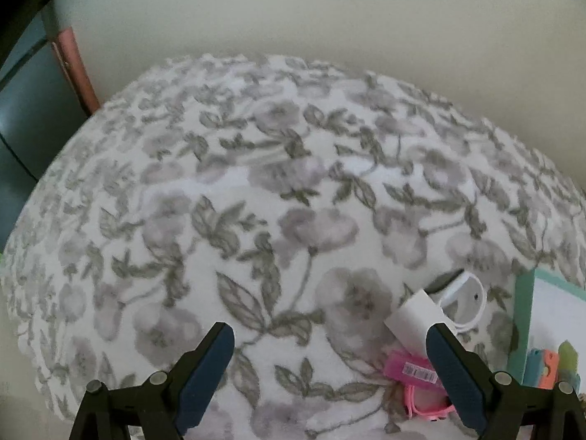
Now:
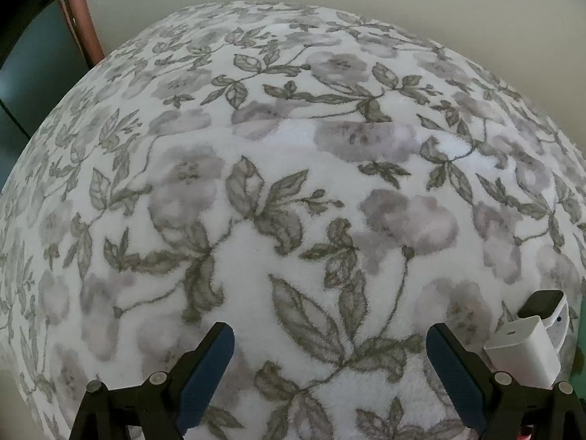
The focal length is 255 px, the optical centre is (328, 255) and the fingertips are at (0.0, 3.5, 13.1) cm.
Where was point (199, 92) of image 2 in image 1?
[174, 147]
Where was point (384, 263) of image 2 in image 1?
[294, 260]
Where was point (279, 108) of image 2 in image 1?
[228, 157]
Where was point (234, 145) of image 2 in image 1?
[197, 189]
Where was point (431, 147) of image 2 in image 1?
[338, 171]
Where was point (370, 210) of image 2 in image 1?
[285, 224]
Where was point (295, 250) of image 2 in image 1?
[233, 255]
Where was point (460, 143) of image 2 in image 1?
[363, 162]
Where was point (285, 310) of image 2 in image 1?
[226, 294]
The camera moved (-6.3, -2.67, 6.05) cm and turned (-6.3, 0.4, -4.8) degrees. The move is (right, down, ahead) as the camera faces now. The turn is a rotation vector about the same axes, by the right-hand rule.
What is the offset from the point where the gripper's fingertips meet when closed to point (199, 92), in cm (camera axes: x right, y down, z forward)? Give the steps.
In image 1: (174, 147)
Lens distortion: too large to triangulate
Depth ≈ 18.6 cm
Right of the camera ≈ -12.6 cm
Down from the camera ≈ -15.9 cm
From the fingertips = (right, down, depth) - fingertips = (-12.6, -15.9, 18.6) - (0.0, 3.5, 13.1) = (-12.6, -19.4, 5.5) cm
Between the fingers? no
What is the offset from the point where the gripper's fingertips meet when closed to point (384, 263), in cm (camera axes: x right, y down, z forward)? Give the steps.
In image 1: (294, 260)
Lens distortion: small
With the camera's turn undone = (294, 260) rotated by (6.3, -0.4, 4.8) degrees = (293, 229)
Parallax in x = 293 - 384 = -91 px
Pixels from centre = 293 - 328 = -35 px
Depth = (focal length · move right - pixels from centre · move ahead) / parallax = (255 · (-6.3) - (-35) · 6.05) / (-91) = (-1606.5 - (-211.75)) / (-91) = -1394.75 / (-91) = 15.3 cm
Right of the camera = (x - centre x) · depth / focal length = (384 - 328) · 15.3 / 255 = 3.4 cm
Down from the camera = (y - centre y) · depth / focal length = (263 - 255) · 15.3 / 255 = 0.5 cm
From the fingertips = (right, down, depth) - fingertips = (3.4, 0.5, 15.3) - (0.0, 3.5, 13.1) = (3.4, -3.0, 2.2) cm
Between the fingers? no
